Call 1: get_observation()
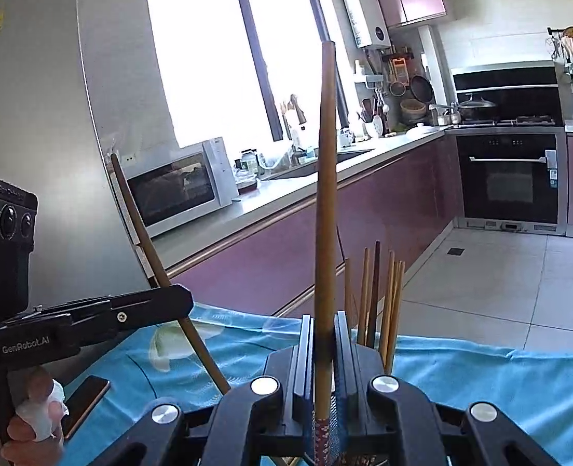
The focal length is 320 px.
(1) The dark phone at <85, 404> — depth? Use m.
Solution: 0.41
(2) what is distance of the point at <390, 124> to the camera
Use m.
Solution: 2.39
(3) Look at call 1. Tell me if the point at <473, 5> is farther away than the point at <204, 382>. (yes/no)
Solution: Yes.
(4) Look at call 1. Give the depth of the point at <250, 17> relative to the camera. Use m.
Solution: 1.69
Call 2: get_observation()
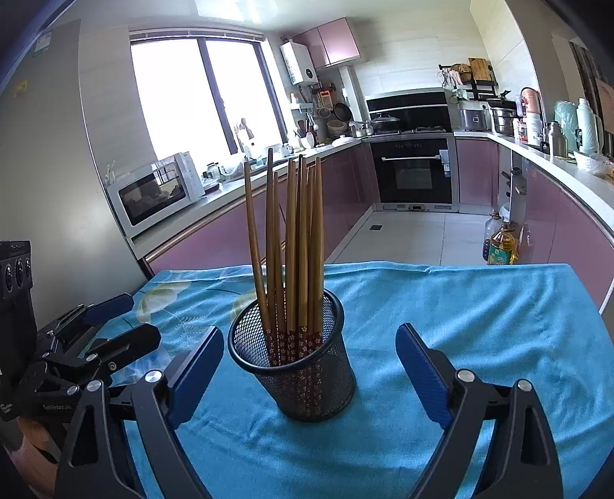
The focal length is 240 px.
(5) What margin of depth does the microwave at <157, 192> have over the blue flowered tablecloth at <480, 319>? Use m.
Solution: 0.60
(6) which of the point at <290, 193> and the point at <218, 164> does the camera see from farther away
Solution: point at <218, 164>
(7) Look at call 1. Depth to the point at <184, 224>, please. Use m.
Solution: 1.08
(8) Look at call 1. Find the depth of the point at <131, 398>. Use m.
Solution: 0.42
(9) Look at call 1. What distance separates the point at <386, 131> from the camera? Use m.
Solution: 2.36
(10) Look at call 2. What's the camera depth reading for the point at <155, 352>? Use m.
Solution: 0.31
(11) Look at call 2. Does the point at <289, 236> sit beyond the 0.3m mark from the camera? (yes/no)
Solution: No.
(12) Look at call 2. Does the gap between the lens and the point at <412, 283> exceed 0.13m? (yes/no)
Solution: Yes.
